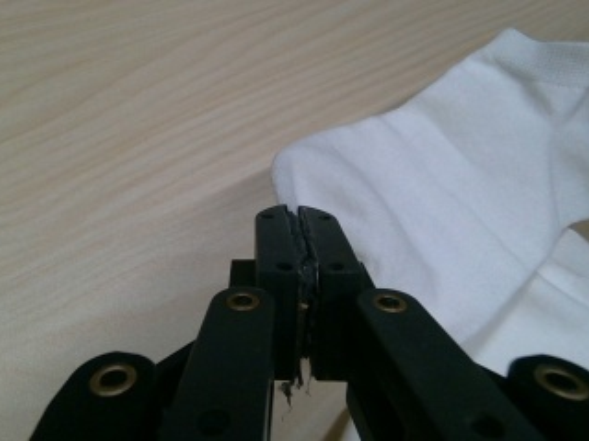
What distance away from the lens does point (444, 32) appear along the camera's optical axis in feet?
0.868

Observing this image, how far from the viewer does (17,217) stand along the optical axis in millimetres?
139

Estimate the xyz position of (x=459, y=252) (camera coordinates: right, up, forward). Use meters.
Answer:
(0.056, -0.011, 0.142)

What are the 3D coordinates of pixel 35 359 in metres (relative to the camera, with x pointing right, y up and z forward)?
(-0.081, -0.044, 0.118)

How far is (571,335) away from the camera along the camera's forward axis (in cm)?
13.3

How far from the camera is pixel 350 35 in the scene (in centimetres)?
24.0

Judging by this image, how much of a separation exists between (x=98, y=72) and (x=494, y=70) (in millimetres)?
177

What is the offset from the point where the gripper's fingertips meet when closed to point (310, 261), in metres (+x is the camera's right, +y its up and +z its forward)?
(0.004, -0.001, -0.028)

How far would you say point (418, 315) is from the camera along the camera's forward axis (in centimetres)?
6.6

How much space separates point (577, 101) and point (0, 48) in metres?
0.252

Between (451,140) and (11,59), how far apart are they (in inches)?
7.93

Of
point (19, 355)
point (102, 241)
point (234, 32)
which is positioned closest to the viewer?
point (19, 355)

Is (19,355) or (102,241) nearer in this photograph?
(19,355)

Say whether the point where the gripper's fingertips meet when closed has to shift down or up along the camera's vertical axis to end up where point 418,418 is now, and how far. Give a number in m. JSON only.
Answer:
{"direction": "down", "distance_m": 0.018}

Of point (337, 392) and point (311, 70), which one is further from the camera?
point (311, 70)

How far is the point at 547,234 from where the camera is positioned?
0.161 meters

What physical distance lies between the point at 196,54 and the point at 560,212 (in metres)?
0.182

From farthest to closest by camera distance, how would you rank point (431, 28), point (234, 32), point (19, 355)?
point (431, 28), point (234, 32), point (19, 355)

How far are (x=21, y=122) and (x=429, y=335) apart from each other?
6.98 inches

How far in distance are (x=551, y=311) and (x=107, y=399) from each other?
14.2 centimetres

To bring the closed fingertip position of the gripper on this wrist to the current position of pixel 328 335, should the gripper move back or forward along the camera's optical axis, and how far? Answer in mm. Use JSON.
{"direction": "back", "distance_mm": 35}

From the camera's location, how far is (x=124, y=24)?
0.665 feet

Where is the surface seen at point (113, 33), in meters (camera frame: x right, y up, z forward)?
(-0.093, 0.096, 0.197)

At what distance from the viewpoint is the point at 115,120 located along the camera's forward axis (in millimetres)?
170

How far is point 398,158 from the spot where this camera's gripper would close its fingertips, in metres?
0.074

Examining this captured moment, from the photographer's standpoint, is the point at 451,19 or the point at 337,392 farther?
the point at 451,19

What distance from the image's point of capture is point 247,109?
191mm
